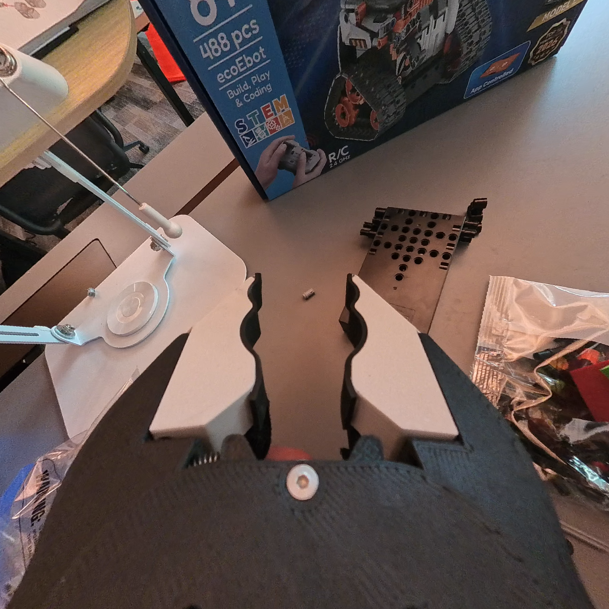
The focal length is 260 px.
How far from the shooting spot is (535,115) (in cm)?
22.7

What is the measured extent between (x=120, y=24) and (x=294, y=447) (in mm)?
263

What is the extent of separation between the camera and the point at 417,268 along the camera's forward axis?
17.7 centimetres

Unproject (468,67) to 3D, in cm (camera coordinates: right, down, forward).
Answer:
(14.5, -21.0, 22.6)

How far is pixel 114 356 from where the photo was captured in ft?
0.844

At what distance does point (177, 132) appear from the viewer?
2.012 m

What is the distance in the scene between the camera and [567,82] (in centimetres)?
23.0

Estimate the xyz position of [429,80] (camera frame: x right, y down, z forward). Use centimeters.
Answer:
(11.1, -19.8, 22.6)

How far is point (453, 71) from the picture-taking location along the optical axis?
8.87 inches

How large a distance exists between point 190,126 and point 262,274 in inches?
13.54

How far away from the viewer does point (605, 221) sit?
0.175 m

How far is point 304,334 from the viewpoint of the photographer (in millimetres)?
209

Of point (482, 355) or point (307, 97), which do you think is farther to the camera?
point (307, 97)

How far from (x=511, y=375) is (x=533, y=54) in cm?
30.0

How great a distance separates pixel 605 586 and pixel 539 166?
0.261 m

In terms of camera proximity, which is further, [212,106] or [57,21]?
[212,106]

